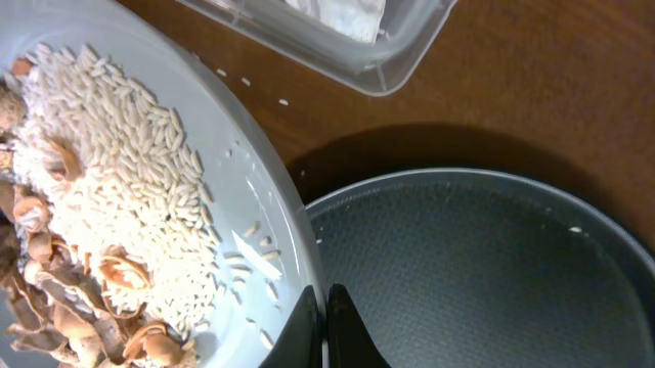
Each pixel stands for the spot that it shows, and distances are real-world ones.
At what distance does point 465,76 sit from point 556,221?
0.393ft

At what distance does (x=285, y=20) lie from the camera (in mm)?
212

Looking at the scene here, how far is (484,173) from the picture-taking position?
0.220m

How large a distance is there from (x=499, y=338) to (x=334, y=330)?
238 mm

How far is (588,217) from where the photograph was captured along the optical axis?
0.227 metres

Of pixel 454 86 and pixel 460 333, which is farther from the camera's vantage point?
pixel 460 333

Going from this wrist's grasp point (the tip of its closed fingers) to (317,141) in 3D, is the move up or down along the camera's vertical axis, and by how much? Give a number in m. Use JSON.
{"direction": "up", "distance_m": 0.064}

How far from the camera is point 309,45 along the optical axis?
21.5 cm

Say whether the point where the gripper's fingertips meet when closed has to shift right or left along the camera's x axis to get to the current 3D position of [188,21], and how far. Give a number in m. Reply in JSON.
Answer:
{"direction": "left", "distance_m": 0.092}

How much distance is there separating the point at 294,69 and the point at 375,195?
10.2cm

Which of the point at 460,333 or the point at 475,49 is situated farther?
the point at 460,333

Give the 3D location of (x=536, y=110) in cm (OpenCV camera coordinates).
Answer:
(14.1, -5.0, 22.3)

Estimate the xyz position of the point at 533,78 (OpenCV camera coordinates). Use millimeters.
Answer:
(136, -71, 219)

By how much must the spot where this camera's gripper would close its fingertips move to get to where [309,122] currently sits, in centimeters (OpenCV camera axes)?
(-1.2, -7.7, 13.3)

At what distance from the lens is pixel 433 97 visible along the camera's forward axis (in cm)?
22.3

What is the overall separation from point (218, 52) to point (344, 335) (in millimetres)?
211

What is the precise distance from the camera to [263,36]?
217 mm

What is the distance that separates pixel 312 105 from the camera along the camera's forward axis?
0.226 meters

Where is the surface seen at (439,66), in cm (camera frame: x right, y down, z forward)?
(7.3, -7.8, 22.0)

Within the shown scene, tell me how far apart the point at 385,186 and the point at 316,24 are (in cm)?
11.3

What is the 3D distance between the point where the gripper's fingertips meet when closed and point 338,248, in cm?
14.5

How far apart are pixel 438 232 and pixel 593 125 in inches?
4.99

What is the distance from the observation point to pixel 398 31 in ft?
0.694

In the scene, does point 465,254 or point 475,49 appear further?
point 465,254

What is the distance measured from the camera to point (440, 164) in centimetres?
23.1
